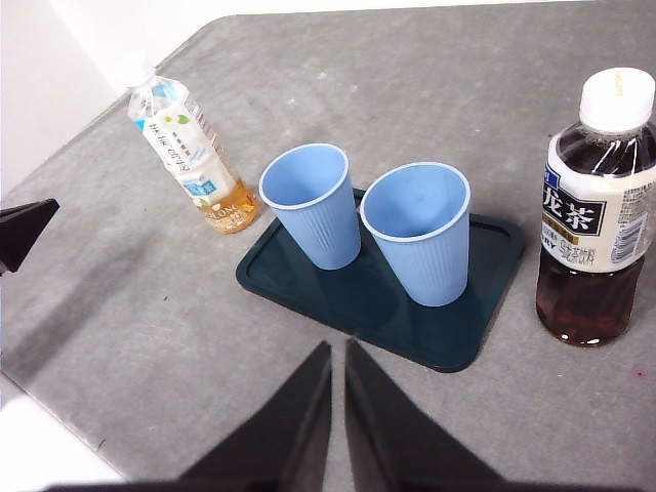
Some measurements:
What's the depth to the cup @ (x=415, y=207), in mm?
Approximately 399 mm

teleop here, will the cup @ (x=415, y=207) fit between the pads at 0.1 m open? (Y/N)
Y

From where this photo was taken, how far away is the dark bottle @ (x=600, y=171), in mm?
Approximately 234 mm

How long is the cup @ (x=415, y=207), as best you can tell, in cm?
Approximately 11.6 cm

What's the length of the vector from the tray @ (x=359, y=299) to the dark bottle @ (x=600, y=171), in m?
Approximately 0.247 m

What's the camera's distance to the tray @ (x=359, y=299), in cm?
Approximately 43.6 cm

